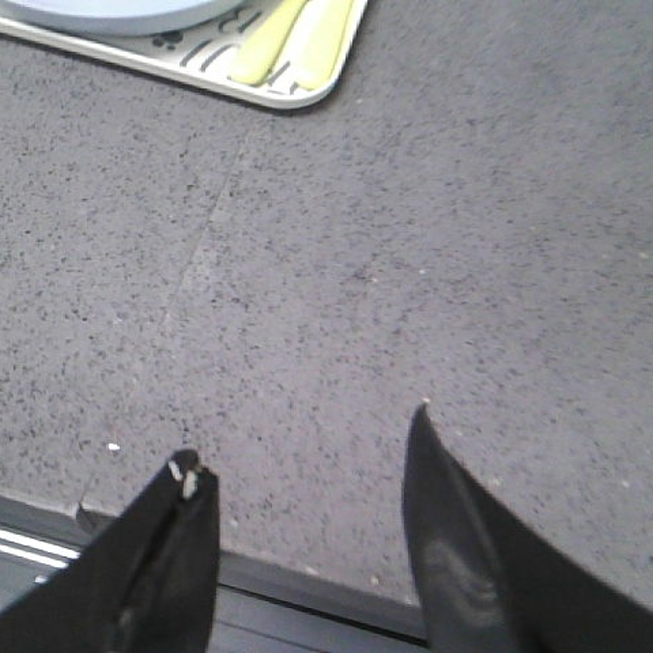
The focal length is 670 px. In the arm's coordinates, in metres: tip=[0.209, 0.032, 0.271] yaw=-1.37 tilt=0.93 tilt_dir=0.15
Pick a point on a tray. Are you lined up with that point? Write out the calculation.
Tray: pixel (193, 55)
Going straight down, the gripper lands at: (281, 631)
Gap right in the picture: about -0.053 m
Gap up in the picture: about 0.309 m
Picture right, in the arm's axes = (cos(yaw), sin(yaw)) = (cos(-1.37), sin(-1.37)) = (0.199, -0.980)
Picture up, in the arm's axes = (-sin(yaw), cos(yaw)) = (0.980, 0.199)
Move = gap right * picture right + gap up * picture up = -0.053 * (0.199, -0.980) + 0.309 * (0.980, 0.199) = (0.292, 0.113) m
New position = tip + move = (0.209, 0.032) + (0.292, 0.113) = (0.501, 0.145) m
Distance to move = sqrt(0.292^2 + 0.113^2) = 0.313 m
Lined up (within 0.02 m)? 0.313 >= 0.02, so no
